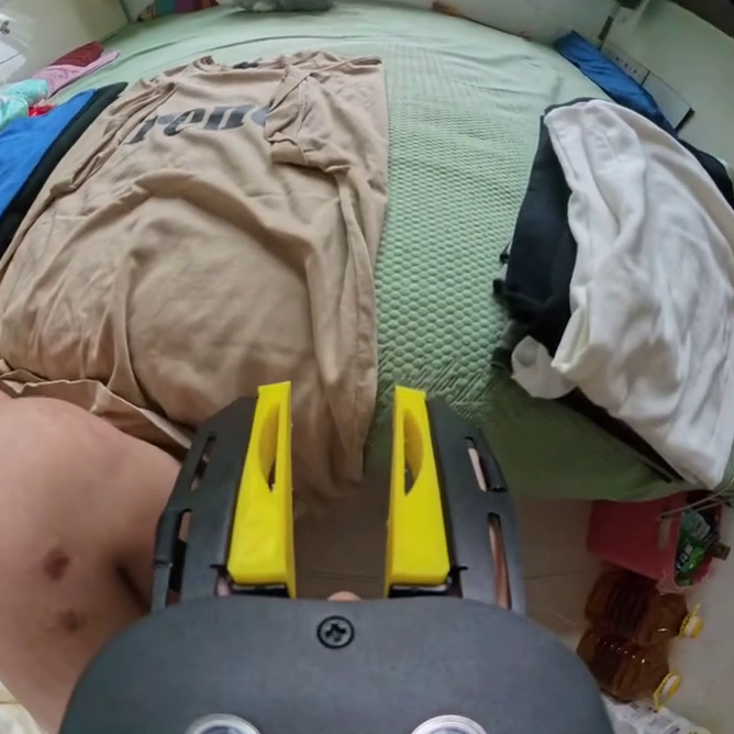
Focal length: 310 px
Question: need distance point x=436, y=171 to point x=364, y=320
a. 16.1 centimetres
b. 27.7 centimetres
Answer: a

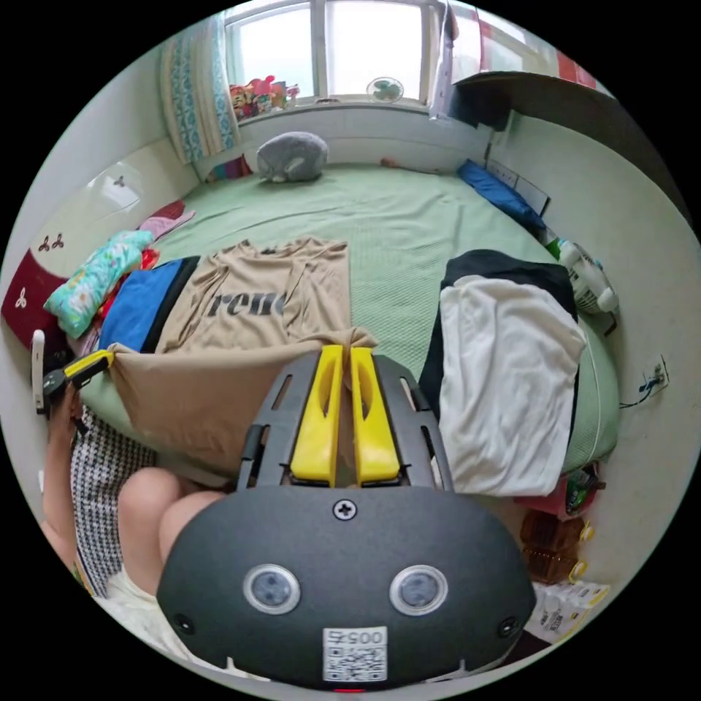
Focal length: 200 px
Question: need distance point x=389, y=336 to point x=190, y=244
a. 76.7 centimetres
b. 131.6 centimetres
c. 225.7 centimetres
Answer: a

